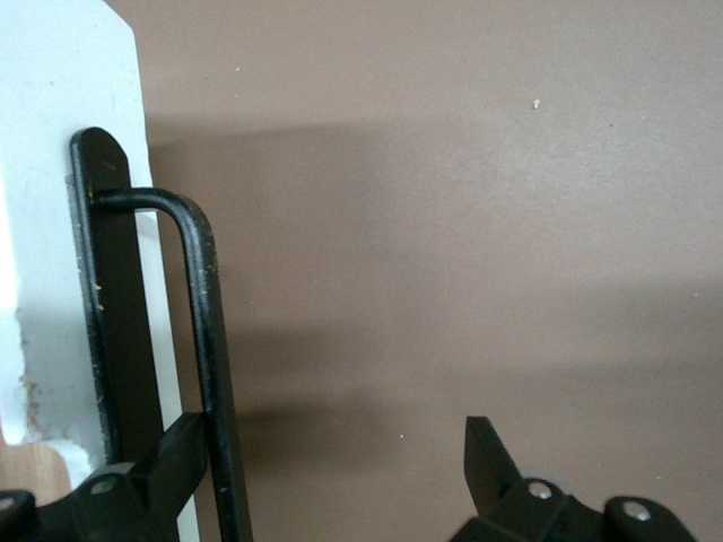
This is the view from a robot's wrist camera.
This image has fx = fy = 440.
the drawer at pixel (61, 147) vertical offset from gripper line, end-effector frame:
Up by 10.7 cm
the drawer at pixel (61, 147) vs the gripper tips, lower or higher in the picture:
Higher
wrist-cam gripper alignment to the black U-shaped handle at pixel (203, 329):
Left by 4.0 cm, up by 4.8 cm
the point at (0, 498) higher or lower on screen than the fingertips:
Lower
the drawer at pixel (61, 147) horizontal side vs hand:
Left
